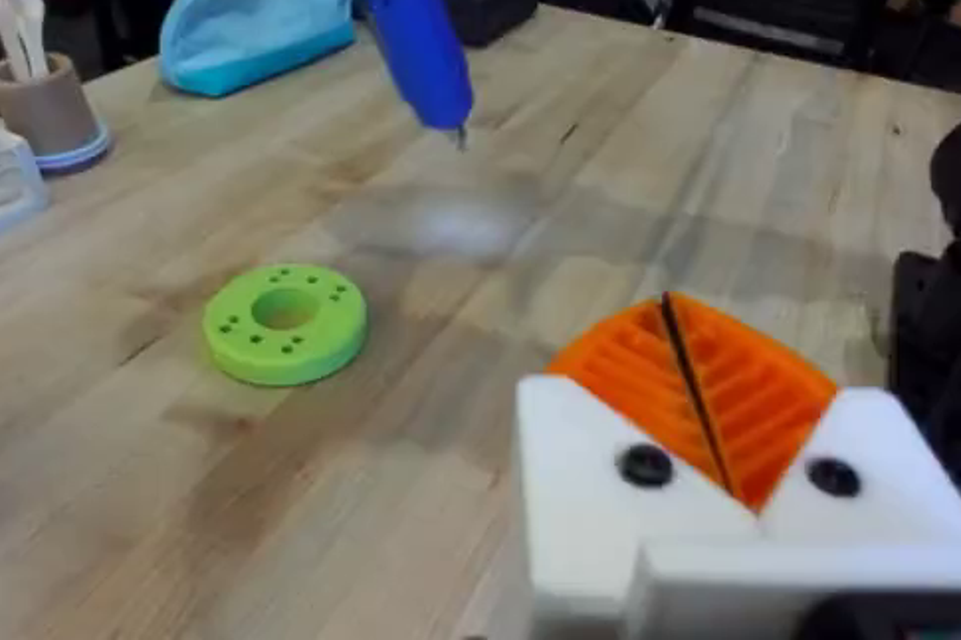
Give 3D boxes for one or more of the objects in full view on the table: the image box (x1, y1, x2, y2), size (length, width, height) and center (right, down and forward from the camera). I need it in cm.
green ring: [202, 264, 367, 386]; [8.5, 8.2, 2.1]; [-10.8, 0.5, 40.7] cm

